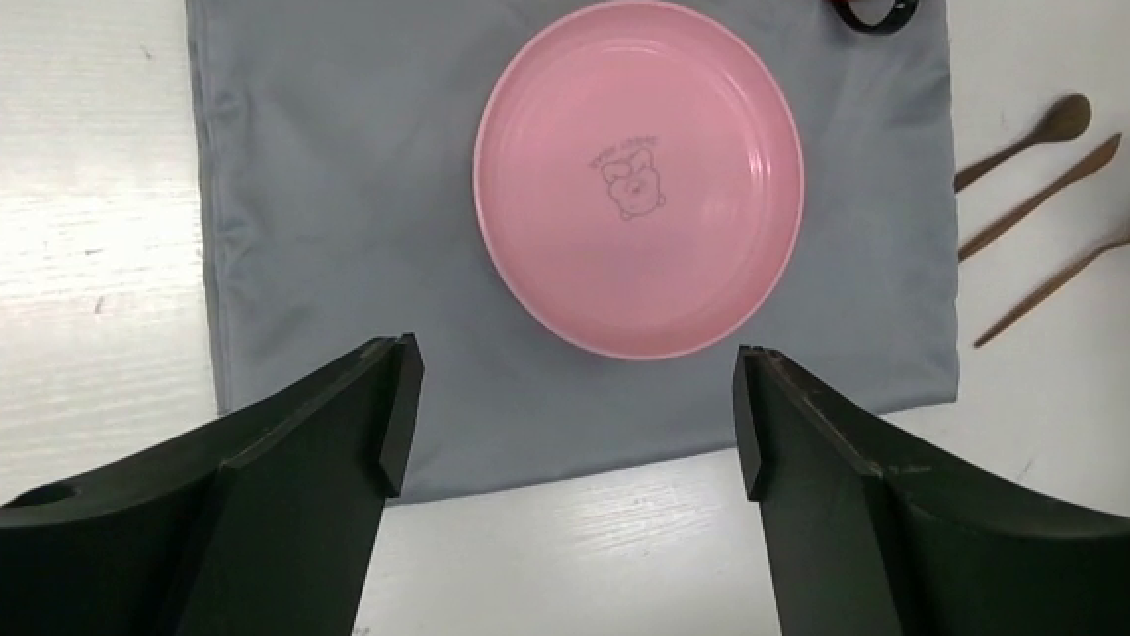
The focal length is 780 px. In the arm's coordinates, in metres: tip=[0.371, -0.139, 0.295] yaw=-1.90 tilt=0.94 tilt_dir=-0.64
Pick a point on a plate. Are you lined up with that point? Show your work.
Plate: pixel (639, 178)
Going straight down, the gripper lands at: (395, 302)
Offset right in the image ≈ 0.137 m
Offset up in the image ≈ 0.070 m
Image right, in the arm's axes = (cos(yaw), sin(yaw)) = (cos(-1.90), sin(-1.90)) = (-0.323, -0.946)
Image up, in the arm's axes = (-sin(yaw), cos(yaw)) = (0.946, -0.323)
Move = offset right · image right + offset up · image up = 0.137 · (-0.323, -0.946) + 0.070 · (0.946, -0.323) = (0.022, -0.152) m
Goal = tip + move = (0.371, -0.139) + (0.022, -0.152) = (0.393, -0.291) m
Length of the move = √(0.022² + (-0.152)²) = 0.154 m
Lined up (within 0.02 m)? 0.154 ≥ 0.02, so no
